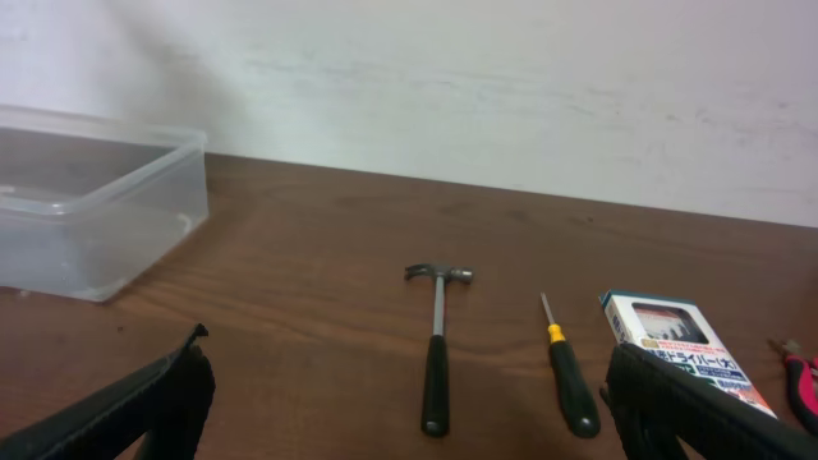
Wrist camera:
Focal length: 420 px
Input: If the container seen at (81, 244) must leave the photo by the nearest side, which way does it travel, left or right?
Output: Left.
Input: If you swept your gaze across the photo from one side edge to the other, which edge, right or left, should you start from to reach the container seen at (81, 244) as late as possible?
Output: Right.
